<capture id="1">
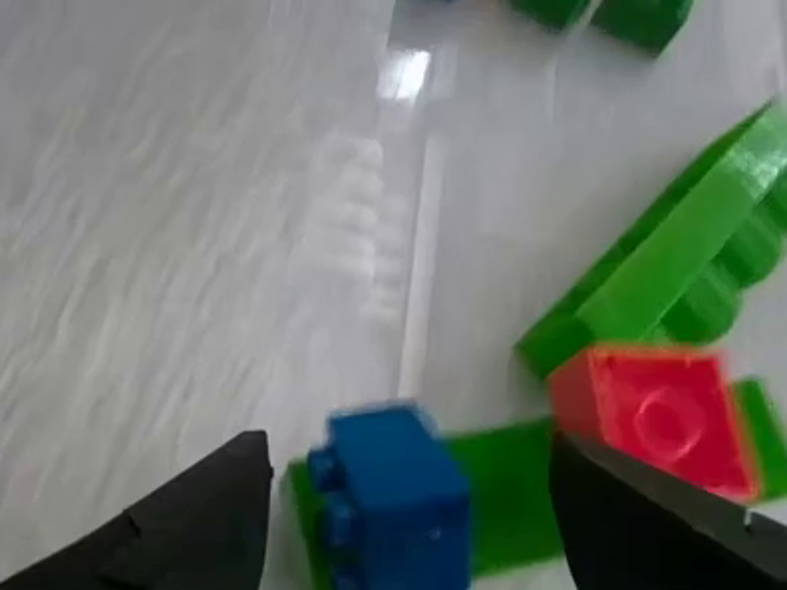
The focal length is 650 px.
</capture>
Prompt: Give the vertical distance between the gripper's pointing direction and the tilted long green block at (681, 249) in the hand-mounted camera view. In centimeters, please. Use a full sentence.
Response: In the gripper frame, the vertical correction needed to align with the tilted long green block at (681, 249) is 1.9 cm up.

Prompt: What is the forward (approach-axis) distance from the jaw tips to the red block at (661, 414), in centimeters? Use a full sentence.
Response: The axial distance from the jaws to the red block at (661, 414) is 2.5 cm.

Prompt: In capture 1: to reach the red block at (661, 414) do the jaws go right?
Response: Yes.

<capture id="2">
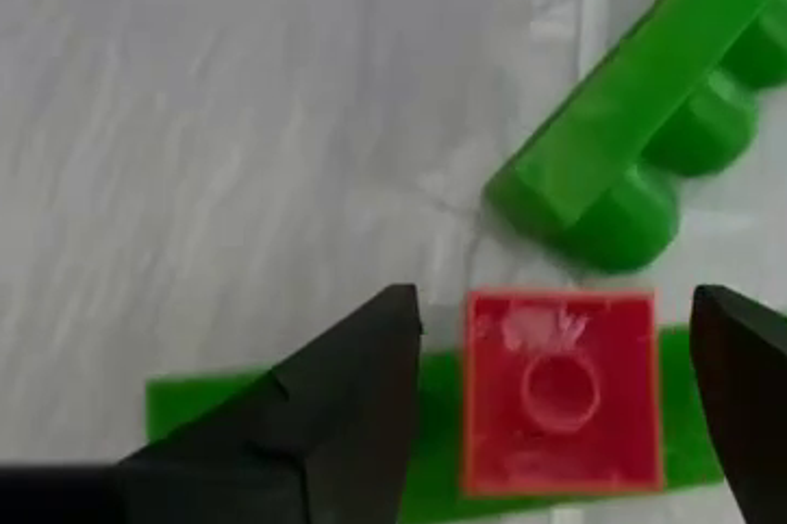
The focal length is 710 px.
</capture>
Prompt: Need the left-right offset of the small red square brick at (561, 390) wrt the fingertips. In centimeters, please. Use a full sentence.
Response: Lining my fingers up with the small red square brick at (561, 390) takes a sideways move of 0.3 cm to the right.

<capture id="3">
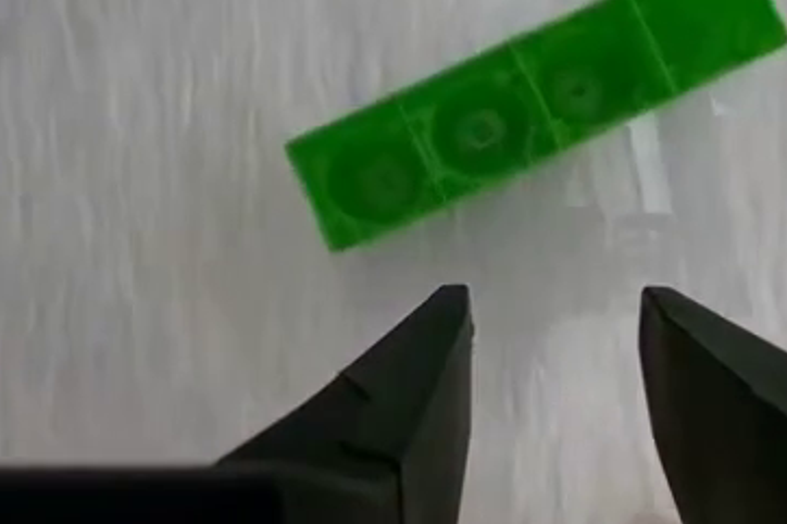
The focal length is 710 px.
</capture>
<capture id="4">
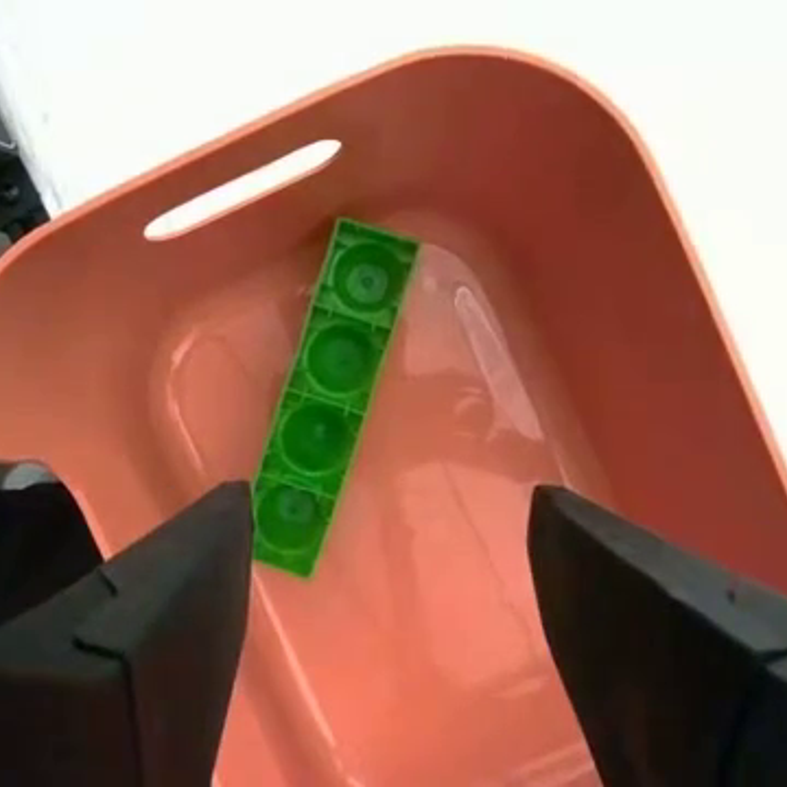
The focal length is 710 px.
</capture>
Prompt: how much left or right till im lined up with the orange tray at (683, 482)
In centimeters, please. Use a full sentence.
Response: The side offset from the fingertips to the orange tray at (683, 482) works out to 10.1 cm to the right.

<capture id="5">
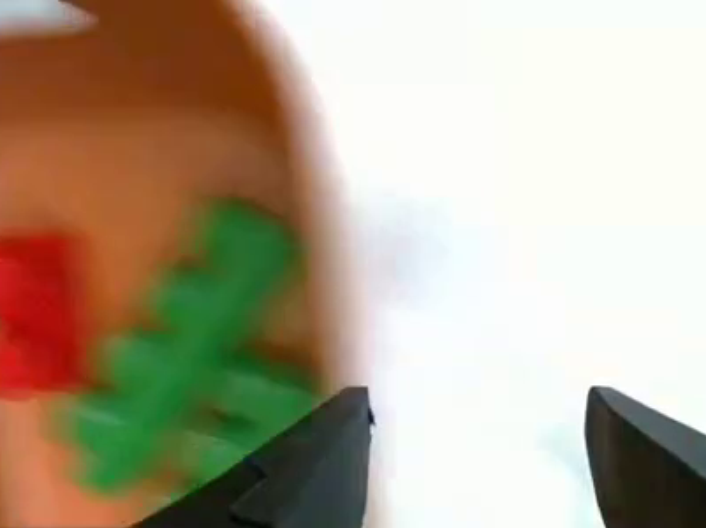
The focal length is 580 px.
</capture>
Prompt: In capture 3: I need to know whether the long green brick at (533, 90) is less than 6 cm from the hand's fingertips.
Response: No.

